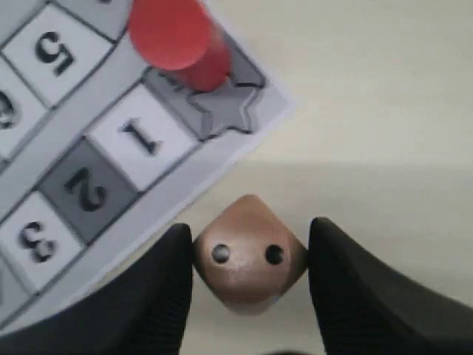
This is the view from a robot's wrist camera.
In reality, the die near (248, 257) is 0.03 meters wide.
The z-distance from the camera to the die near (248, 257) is 0.11 meters.
